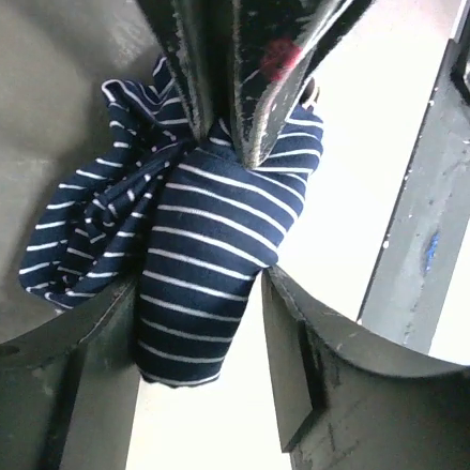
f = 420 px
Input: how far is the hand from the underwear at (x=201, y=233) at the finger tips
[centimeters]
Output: 3.2
